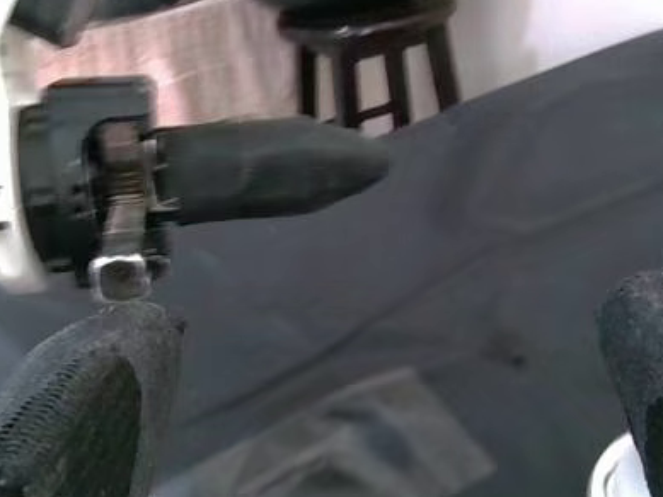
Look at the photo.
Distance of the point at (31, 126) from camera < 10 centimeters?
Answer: no
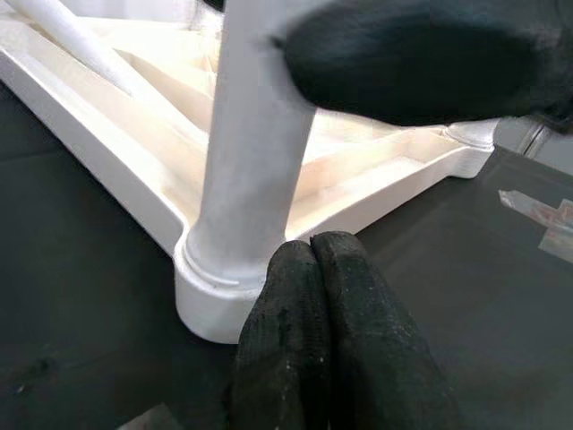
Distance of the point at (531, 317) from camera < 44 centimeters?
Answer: yes
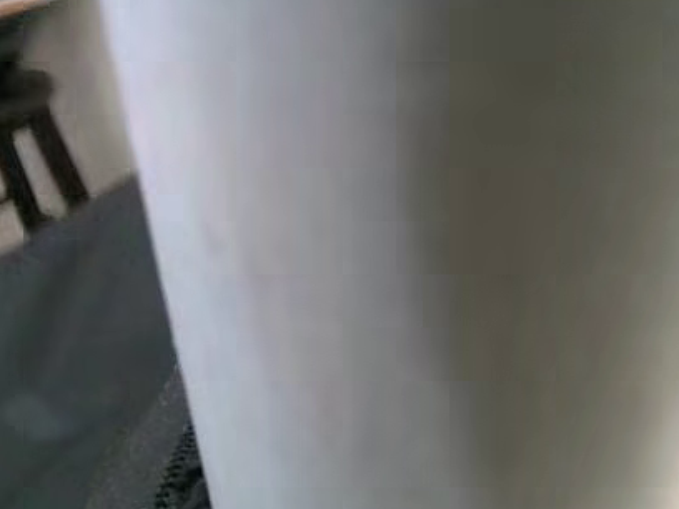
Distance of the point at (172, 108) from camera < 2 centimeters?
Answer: no
